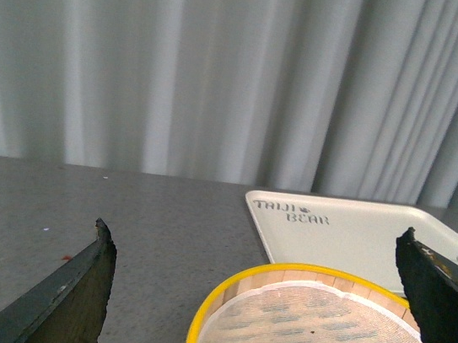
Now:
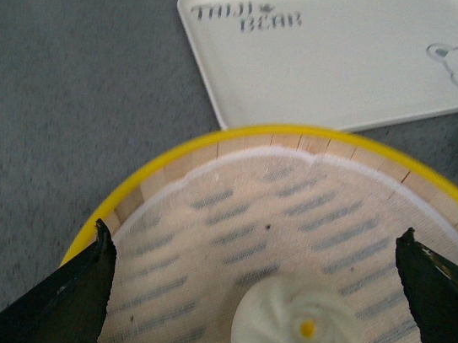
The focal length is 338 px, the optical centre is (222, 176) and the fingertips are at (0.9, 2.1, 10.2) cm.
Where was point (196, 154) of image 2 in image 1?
[271, 274]
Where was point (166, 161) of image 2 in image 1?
[254, 272]
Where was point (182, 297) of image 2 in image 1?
out of view
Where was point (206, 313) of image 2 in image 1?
out of view
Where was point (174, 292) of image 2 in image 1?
out of view
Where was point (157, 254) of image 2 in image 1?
[239, 331]
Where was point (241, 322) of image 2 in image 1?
out of view
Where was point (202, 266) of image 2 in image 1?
out of view
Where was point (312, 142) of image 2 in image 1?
[342, 283]
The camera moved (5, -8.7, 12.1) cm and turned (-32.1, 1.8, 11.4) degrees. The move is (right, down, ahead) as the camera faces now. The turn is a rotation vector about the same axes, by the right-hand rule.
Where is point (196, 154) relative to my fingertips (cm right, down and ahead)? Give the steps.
Same point in image 1: (271, 274)
Lens distortion: small
Without the rotation = (271, 274) rotated by (32.1, -1.8, -11.4) degrees = (259, 70)
Disparity in y = 70 − 154 = -84 px
Pixels from centre = 70 − 176 = -106 px
Depth = (focal length × move down − pixels from centre × move ahead) / disparity = (338 × (-8.7) − (-106) × 12.1) / (-84) = (-2940.6 − (-1282.6)) / (-84) = -1658 / (-84) = 19.7 cm
Right of the camera = (x − centre x) × depth / focal length = (196 − 222) × 19.7 / 338 = -1.5 cm
Down from the camera = (y − centre y) × depth / focal length = (154 − 176) × 19.7 / 338 = -1.3 cm
From the fingertips = (right, down, depth) − fingertips = (-1.5, -1.3, 19.7) − (0.9, 2.1, 10.2) = (-2.4, -3.4, 9.5) cm
Between the fingers? no
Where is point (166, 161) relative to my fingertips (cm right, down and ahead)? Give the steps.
Same point in image 1: (254, 272)
Lens distortion: small
Without the rotation = (254, 272) rotated by (32.1, -1.8, -11.4) degrees = (242, 71)
Disparity in y = 71 − 161 = -90 px
Pixels from centre = 71 − 176 = -105 px
Depth = (focal length × move down − pixels from centre × move ahead) / disparity = (338 × (-8.7) − (-105) × 12.1) / (-90) = (-2940.6 − (-1270.5)) / (-90) = -1670.1 / (-90) = 18.6 cm
Right of the camera = (x − centre x) × depth / focal length = (166 − 222) × 18.6 / 338 = -3.1 cm
Down from the camera = (y − centre y) × depth / focal length = (161 − 176) × 18.6 / 338 = -0.8 cm
From the fingertips = (right, down, depth) − fingertips = (-3.1, -0.8, 18.6) − (0.9, 2.1, 10.2) = (-4.0, -2.9, 8.4) cm
Between the fingers? no
